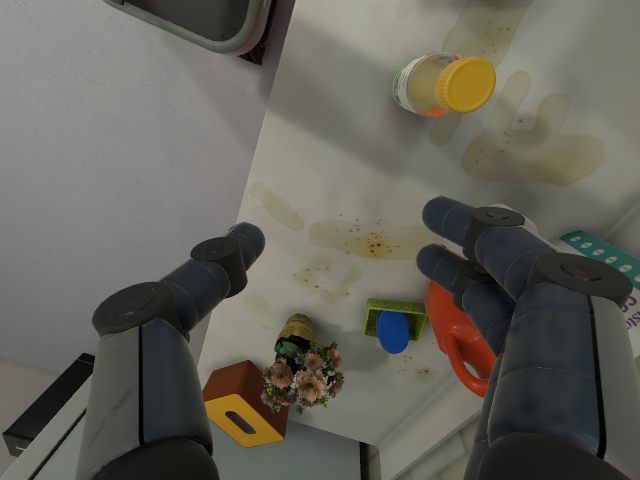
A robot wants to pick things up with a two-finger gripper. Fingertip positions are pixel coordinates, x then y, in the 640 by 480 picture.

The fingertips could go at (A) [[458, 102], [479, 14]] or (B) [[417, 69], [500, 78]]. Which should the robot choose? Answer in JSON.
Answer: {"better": "B", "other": "finger_hits_object"}

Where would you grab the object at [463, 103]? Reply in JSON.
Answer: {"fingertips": [[446, 124], [464, 43]]}

